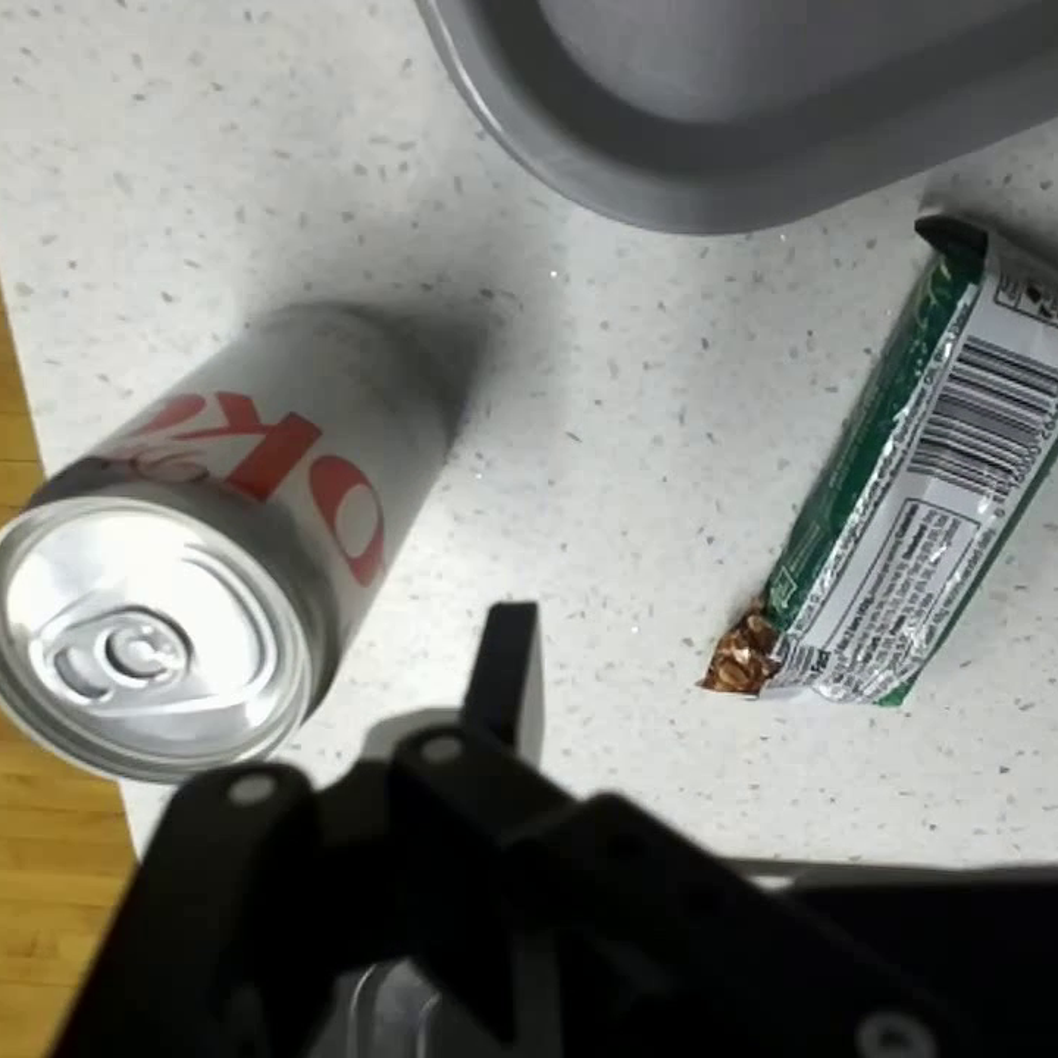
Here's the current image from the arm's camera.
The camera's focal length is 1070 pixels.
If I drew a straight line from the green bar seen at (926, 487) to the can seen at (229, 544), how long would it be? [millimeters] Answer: 149 millimetres
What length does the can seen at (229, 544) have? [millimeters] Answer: 113 millimetres
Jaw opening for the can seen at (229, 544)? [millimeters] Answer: 51 millimetres
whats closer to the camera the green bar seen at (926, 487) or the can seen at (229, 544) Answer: the can
